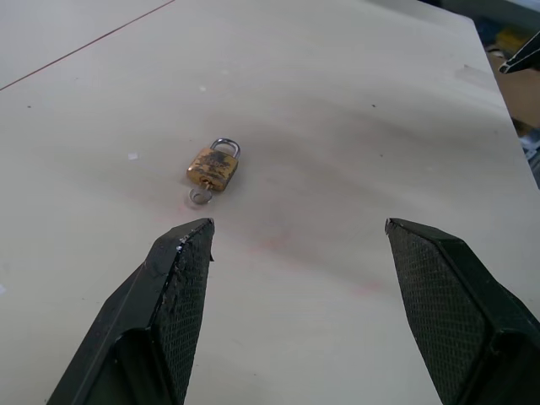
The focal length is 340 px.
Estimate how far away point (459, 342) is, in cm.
6.5
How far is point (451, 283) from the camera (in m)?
0.068
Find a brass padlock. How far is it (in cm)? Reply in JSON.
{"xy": [211, 170], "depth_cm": 18.7}
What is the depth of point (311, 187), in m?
0.198
